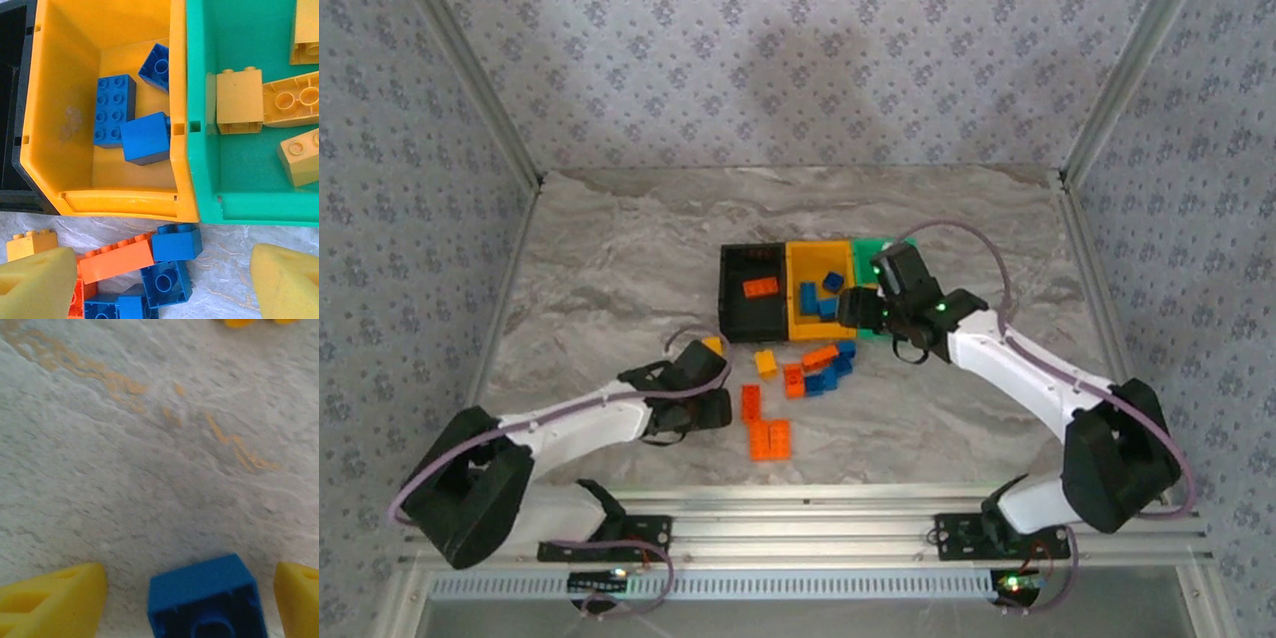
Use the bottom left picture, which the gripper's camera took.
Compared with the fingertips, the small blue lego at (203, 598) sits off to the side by 4 mm right.
